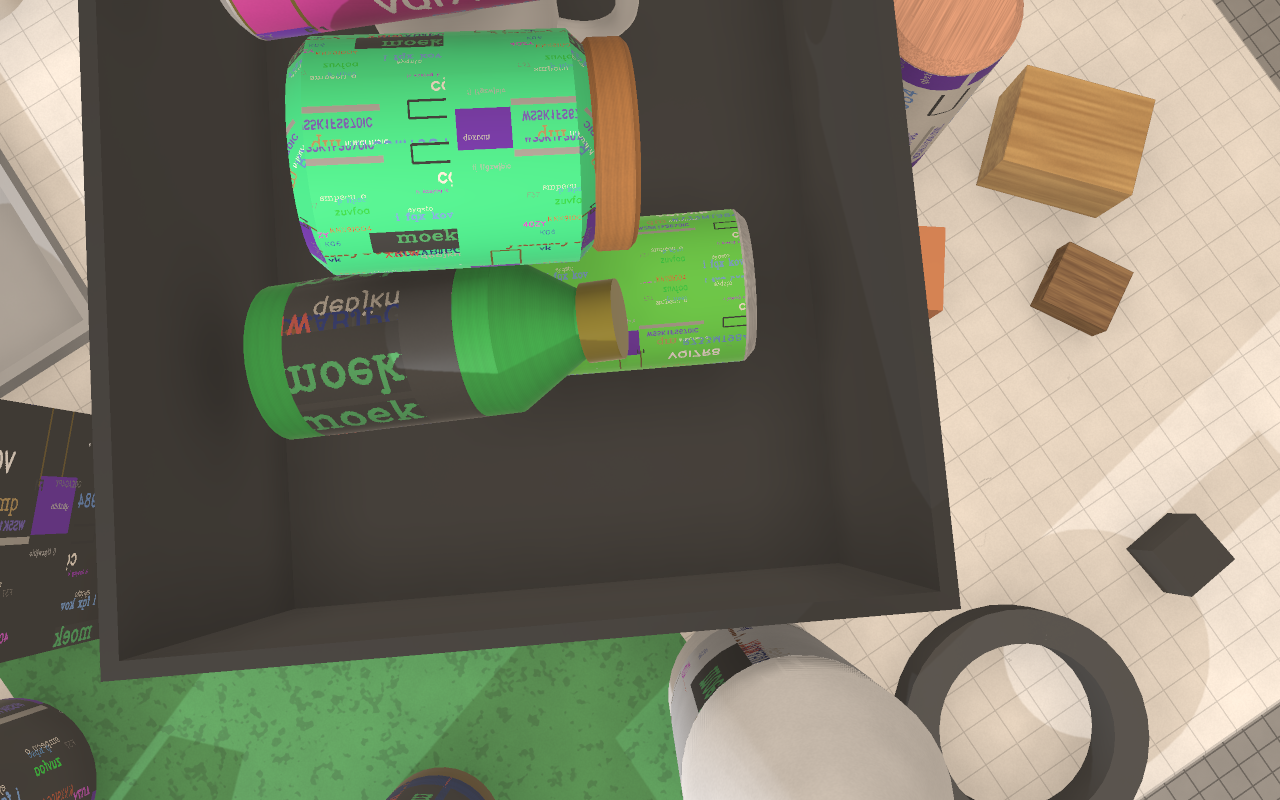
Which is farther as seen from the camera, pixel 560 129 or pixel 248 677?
pixel 248 677

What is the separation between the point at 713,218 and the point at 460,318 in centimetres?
12.9

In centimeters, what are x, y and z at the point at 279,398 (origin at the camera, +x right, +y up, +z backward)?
(-13.2, 0.1, -39.5)

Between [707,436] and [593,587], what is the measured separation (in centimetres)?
8.8

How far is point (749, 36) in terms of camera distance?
20.40 inches

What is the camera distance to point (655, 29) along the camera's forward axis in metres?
0.518

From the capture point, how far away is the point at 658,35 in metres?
0.518

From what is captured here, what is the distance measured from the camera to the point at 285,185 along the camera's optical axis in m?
0.511

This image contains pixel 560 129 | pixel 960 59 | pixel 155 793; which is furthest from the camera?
pixel 155 793

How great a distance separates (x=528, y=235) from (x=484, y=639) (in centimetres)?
13.0

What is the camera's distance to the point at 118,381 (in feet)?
1.114

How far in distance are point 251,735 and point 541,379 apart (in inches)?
9.15

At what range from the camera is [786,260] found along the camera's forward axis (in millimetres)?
507

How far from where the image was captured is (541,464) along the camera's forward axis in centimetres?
49.8

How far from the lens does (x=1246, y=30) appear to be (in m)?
1.416

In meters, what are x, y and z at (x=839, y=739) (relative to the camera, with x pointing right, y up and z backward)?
(0.052, -0.088, -0.279)

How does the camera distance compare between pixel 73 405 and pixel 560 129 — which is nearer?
pixel 560 129
